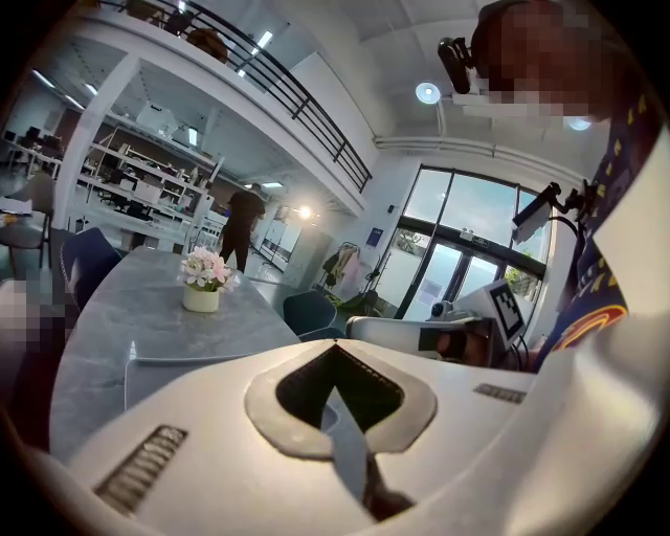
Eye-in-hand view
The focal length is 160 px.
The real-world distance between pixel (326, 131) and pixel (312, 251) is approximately 293 cm.
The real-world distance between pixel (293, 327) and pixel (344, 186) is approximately 330 cm.
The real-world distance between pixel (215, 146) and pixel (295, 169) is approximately 260 cm.
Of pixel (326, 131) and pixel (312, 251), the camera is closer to pixel (326, 131).
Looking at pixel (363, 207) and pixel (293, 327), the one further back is pixel (363, 207).
